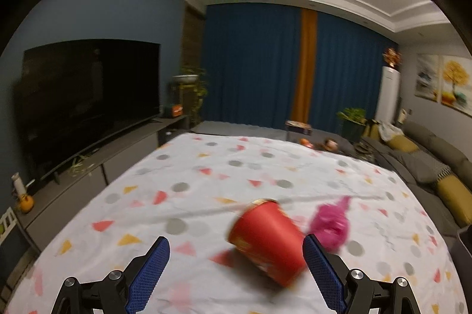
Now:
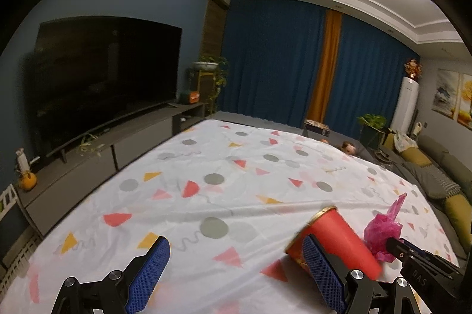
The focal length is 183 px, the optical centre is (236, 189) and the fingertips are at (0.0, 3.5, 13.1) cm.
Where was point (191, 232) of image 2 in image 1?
[157, 231]
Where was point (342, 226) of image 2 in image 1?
[275, 217]
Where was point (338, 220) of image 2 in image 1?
[272, 211]
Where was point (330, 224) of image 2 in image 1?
[263, 215]
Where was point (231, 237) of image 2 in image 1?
[188, 233]
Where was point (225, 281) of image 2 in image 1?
[180, 267]
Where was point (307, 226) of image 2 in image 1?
[239, 218]
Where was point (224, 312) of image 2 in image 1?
[178, 291]
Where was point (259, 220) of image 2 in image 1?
[213, 218]
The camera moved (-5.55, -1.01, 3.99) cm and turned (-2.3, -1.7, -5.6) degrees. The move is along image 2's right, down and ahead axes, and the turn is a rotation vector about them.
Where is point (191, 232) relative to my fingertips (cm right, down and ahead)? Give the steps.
Match in image 1: (157, 231)
Lens distortion: too large to triangulate
Depth by eye ≈ 19.3 cm
Right of the camera ≈ -5.0 cm
Down from the camera ≈ 4.7 cm
Offset = (right, down, depth) − fingertips = (-5.0, 4.7, 19.3) − (0.0, 3.5, 13.1) = (-5.0, 1.2, 6.2) cm
Between the fingers? no
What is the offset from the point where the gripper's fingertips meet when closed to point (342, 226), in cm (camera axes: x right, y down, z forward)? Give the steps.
Match in image 1: (275, 217)
Lens distortion: too large to triangulate
Depth by eye ≈ 14.3 cm
Right of the camera ≈ 9.6 cm
Down from the camera ≈ 3.4 cm
Offset = (right, down, depth) − fingertips = (9.6, 3.4, 14.3) − (0.0, 3.5, 13.1) = (9.6, -0.1, 1.2) cm
Between the fingers? no
